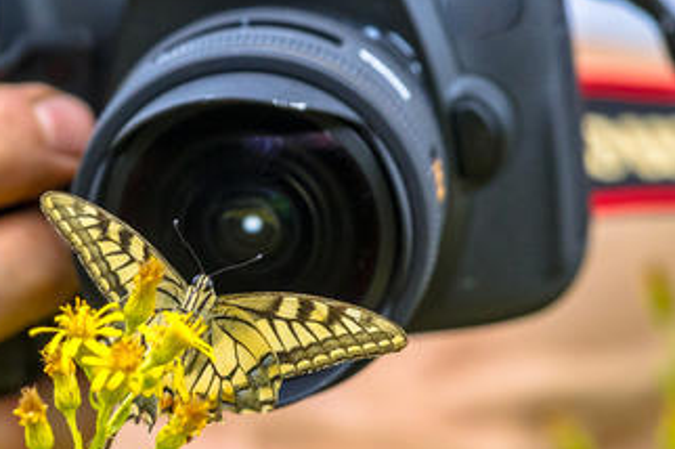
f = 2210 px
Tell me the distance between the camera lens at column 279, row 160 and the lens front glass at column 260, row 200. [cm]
1.0
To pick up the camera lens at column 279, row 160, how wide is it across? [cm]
7.3
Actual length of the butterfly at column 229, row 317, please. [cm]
7.1
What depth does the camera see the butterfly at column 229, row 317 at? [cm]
41.3
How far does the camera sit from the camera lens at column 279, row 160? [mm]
455
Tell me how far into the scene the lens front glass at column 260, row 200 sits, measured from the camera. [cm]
45.9
